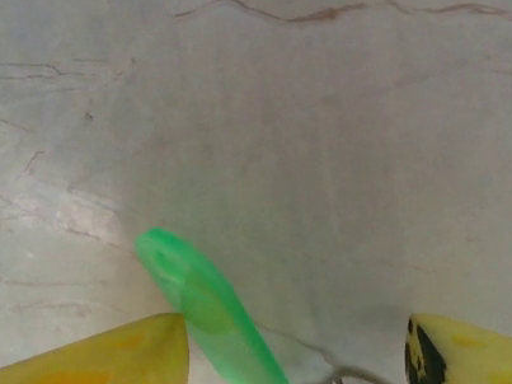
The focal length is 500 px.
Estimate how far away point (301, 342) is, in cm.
10.1
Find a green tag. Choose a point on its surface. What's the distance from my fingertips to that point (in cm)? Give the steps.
Where the fingertips would meet: at (296, 340), depth ~ 9.3 cm
Green tag: at (212, 322), depth ~ 9.5 cm
Ahead = object depth - fingertip depth = 9.5 - 9.3 = 0.2 cm
Right of the fingertips ~ -1.6 cm
Down from the fingertips ~ -0.2 cm
Straight-line distance = sqrt(ahead**2 + right**2 + down**2) = sqrt(0.2**2 + (-1.6)**2 + (-0.2)**2) = 1.6 cm
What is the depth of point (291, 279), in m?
0.10
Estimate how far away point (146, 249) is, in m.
0.09
